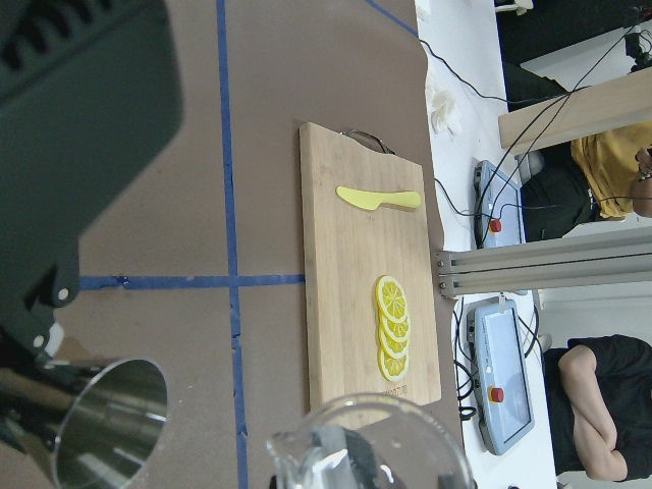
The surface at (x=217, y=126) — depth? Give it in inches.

Depth: 17.4 in.

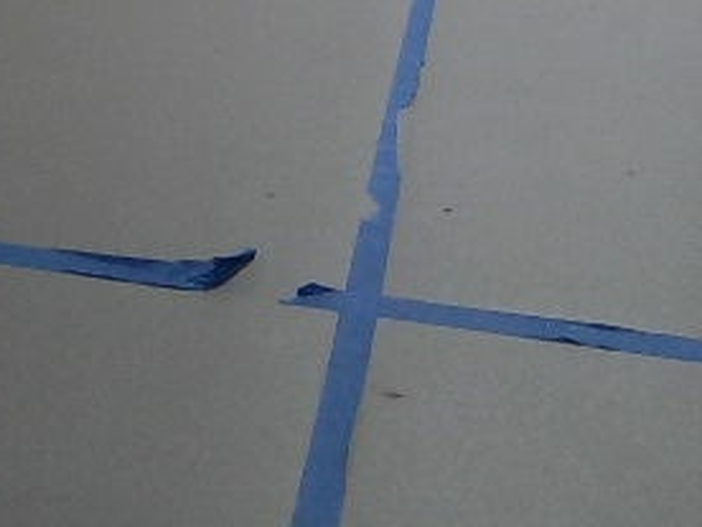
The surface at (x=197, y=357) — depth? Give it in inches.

Depth: 11.4 in.

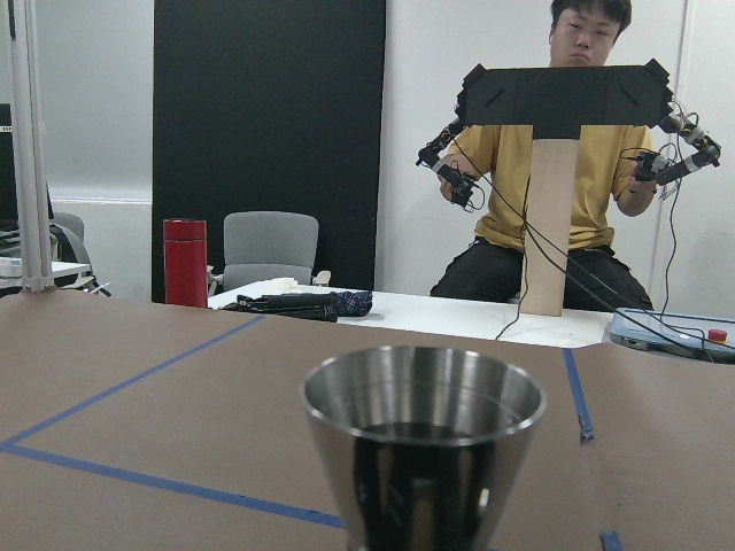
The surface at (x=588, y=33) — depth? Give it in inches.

Depth: 53.0 in.

